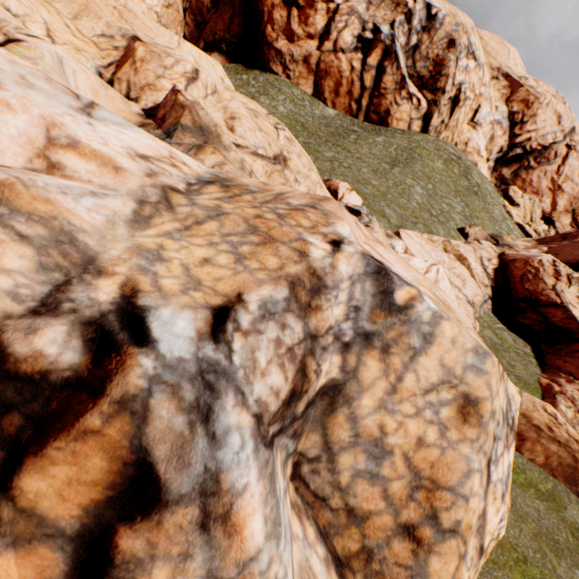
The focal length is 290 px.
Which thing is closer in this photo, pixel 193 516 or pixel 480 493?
pixel 193 516

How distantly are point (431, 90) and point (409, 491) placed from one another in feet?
150

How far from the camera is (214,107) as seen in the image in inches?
600

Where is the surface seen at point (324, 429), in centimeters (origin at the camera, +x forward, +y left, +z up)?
(387, -47, -187)

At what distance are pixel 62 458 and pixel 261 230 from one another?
297 cm

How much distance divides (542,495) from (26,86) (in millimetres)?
16429

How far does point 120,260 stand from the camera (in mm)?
3131

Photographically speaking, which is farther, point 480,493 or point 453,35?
point 453,35

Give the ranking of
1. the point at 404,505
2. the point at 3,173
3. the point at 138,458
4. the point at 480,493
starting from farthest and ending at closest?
the point at 480,493 > the point at 404,505 > the point at 3,173 > the point at 138,458

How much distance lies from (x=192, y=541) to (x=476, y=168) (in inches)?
2030

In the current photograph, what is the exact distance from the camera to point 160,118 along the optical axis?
1234 centimetres

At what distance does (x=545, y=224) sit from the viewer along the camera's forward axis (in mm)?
54562

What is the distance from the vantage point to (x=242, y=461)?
257cm

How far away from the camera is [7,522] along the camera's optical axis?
2311mm

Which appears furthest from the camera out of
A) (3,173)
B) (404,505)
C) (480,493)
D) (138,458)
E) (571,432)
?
(571,432)

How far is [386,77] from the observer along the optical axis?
34188 millimetres

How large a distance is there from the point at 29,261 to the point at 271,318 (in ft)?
7.74

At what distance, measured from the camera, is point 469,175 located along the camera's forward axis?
35.7 m

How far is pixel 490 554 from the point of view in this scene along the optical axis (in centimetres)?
798

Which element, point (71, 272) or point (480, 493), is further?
point (480, 493)

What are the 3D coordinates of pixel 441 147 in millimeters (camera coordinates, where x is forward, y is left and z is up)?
(37031, -19499, 18111)

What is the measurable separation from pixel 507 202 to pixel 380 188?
35335 millimetres

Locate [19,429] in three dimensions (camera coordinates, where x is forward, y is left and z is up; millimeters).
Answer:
(2275, 2123, -1099)
